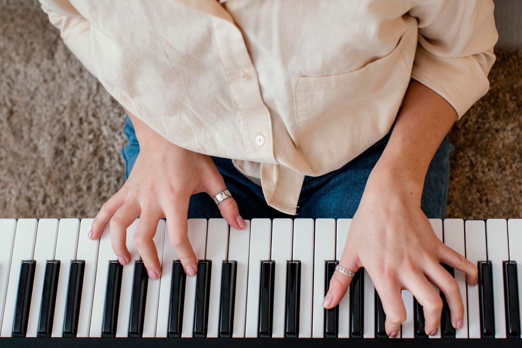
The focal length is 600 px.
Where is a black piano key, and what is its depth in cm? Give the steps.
Position in the image: (48, 298)
Edge pixels: (44, 336), (53, 261)
Apparent size = √((53 - 44)² + (336 - 261)²) = 76 px
True size ≈ 8.5 cm
Depth = focal length × true size / apparent size = 600 × 8.5 / 76 = 67.1 cm
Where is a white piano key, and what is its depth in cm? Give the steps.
Position in the image: (281, 271)
Edge pixels: (278, 336), (283, 219)
Apparent size = √((283 - 278)² + (336 - 219)²) = 117 px
True size ≈ 13.0 cm
Depth = focal length × true size / apparent size = 600 × 13.0 / 117 = 66.7 cm
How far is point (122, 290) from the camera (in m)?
0.665
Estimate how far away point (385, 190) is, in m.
0.641
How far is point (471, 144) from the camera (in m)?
0.987
